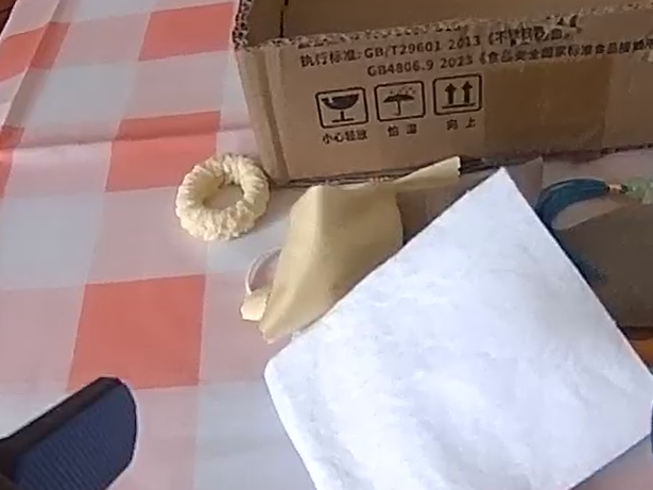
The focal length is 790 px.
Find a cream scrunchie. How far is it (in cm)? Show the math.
Position in the image: (222, 200)
Edge pixels: (176, 197), (270, 197)
Span in the image = 270 − 176 = 94 px
Real span ≈ 4.3 cm
Distance from the camera = focal length × real span ÷ span in the image = 790 × 4.3 ÷ 94 = 36.1 cm
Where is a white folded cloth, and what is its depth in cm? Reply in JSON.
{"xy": [459, 389], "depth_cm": 22.6}
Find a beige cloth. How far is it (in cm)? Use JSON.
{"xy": [326, 262], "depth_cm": 26.3}
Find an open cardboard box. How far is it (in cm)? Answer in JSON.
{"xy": [517, 102], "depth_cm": 33.8}
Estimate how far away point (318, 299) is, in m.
0.266
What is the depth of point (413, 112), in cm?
33.7
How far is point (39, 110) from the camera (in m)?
0.416
